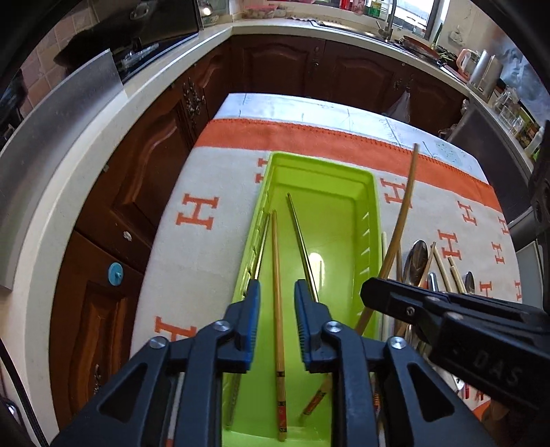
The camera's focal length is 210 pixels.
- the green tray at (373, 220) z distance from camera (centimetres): 19.4
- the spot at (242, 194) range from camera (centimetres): 24.8
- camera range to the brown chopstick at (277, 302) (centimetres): 19.1
